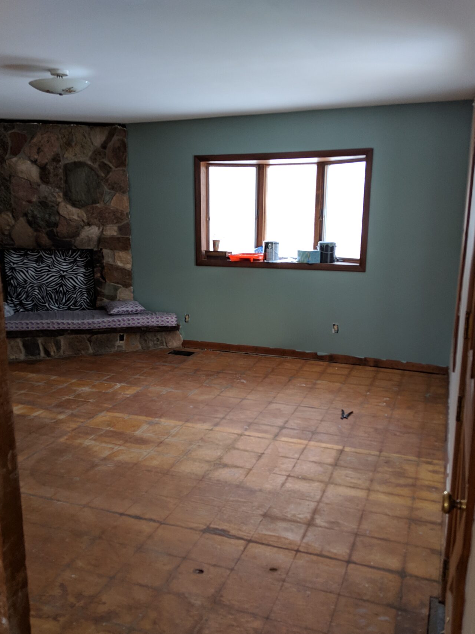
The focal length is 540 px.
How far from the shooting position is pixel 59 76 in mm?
3798

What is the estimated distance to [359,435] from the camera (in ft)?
12.2

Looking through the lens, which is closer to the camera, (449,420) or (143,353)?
(449,420)

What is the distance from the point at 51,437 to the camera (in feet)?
12.0

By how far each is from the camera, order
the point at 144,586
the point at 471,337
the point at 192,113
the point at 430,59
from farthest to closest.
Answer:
the point at 192,113 → the point at 430,59 → the point at 144,586 → the point at 471,337

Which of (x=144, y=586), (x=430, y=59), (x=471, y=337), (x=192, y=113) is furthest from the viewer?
(x=192, y=113)

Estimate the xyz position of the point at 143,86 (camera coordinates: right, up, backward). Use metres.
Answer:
(-0.71, 1.73, -4.12)

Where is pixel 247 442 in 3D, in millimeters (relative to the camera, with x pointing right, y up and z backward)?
(64, -835, -3587)

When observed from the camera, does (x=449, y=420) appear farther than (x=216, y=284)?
No

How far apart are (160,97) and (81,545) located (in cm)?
351

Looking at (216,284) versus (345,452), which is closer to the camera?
(345,452)

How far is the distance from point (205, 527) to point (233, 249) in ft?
12.4

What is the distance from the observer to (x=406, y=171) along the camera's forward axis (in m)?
4.92

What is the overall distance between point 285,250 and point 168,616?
4244 mm

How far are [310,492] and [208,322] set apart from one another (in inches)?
126

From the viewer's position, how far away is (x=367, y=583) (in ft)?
7.32

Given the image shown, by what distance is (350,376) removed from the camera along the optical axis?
5033mm

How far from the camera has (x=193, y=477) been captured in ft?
10.2

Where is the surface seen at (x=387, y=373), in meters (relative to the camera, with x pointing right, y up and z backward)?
(1.41, -0.53, -5.12)

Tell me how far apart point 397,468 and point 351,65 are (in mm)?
2549

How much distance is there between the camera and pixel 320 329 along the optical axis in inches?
216

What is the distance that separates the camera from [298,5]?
252 cm

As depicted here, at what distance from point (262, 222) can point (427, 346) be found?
2.10 meters
